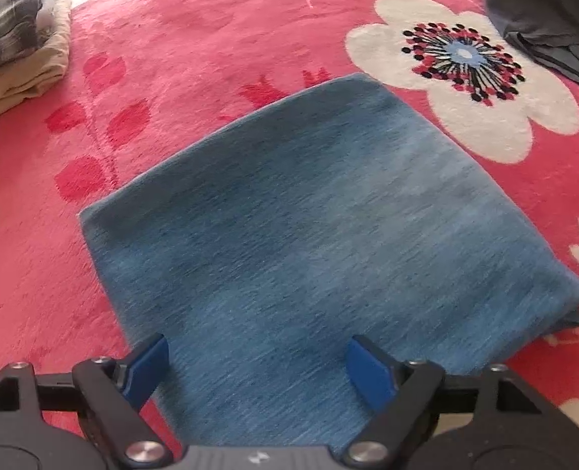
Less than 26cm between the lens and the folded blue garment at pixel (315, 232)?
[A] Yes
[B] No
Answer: [A] Yes
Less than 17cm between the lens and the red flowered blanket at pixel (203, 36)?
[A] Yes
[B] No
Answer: [B] No
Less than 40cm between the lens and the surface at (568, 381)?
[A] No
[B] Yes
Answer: [B] Yes
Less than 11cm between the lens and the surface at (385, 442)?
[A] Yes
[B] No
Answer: [A] Yes
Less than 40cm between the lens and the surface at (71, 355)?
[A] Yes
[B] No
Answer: [A] Yes
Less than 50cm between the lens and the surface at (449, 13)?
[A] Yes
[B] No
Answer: [A] Yes
